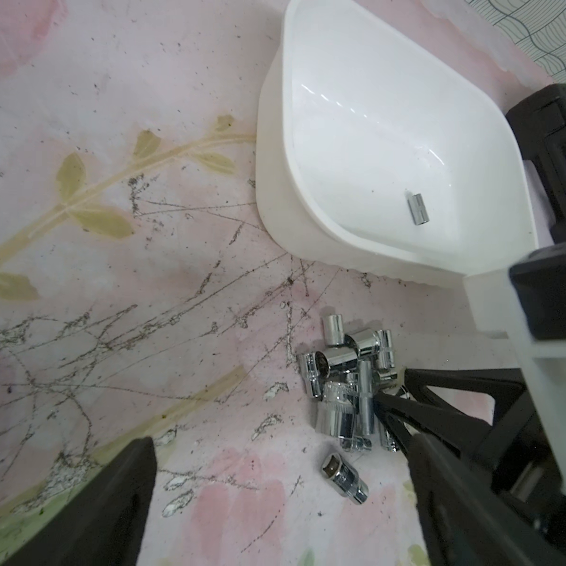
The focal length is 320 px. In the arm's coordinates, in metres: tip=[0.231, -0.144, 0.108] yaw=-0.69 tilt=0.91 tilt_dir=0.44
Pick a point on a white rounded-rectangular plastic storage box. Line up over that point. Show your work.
White rounded-rectangular plastic storage box: at (378, 128)
Going straight down, the gripper lands at: (204, 427)
Gap right in the image ≈ 0.138 m
Gap up in the image ≈ 0.229 m
Image right, in the arm's axes = (cos(yaw), sin(yaw)) = (cos(-0.69), sin(-0.69)) = (0.771, -0.637)
Image up, in the arm's axes = (-sin(yaw), cos(yaw)) = (0.637, 0.771)
Move = gap right * image right + gap up * image up = 0.138 * (0.771, -0.637) + 0.229 * (0.637, 0.771) = (0.252, 0.089) m
New position = tip + move = (0.231, -0.144) + (0.252, 0.089) = (0.483, -0.055) m
Length of the move = sqrt(0.252^2 + 0.089^2) = 0.267 m
Lined up already (within 0.02 m)? 0.267 >= 0.02, so no
